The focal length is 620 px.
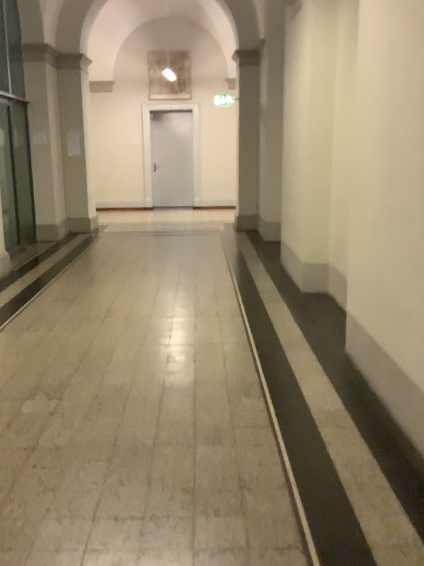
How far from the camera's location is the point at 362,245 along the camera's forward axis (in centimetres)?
406

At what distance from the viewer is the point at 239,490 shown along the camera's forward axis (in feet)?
8.84

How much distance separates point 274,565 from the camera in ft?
7.29

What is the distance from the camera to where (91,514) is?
2.51 metres

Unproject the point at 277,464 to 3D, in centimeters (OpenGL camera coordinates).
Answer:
(30, -84, -292)

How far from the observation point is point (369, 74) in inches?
151

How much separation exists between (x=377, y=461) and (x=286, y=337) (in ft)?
6.40

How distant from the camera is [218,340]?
475 cm

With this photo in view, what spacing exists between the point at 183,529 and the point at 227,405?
1.19m

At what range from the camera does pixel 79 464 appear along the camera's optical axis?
290cm

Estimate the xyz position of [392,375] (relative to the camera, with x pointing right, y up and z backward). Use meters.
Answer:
(0.97, -0.50, -3.41)

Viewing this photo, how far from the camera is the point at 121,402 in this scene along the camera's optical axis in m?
3.60

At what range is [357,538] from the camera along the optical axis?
7.71 feet

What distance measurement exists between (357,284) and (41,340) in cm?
238

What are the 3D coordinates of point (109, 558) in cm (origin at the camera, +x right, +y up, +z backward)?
(-37, -99, -224)
